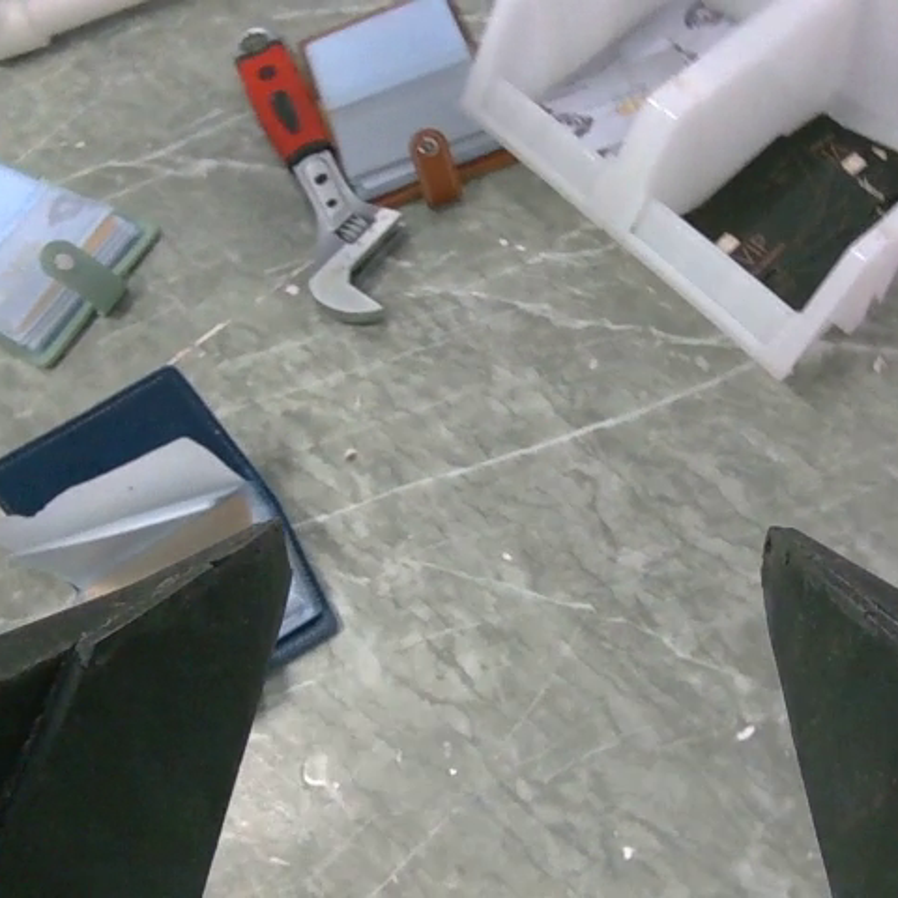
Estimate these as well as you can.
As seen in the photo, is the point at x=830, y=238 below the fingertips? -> No.
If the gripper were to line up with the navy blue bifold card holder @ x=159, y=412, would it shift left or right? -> Going by the photo, left.
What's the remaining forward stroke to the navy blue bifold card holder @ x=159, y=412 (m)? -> About 0.166 m along the axis.
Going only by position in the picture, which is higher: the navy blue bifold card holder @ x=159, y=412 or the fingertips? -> The navy blue bifold card holder @ x=159, y=412 is higher in the picture.
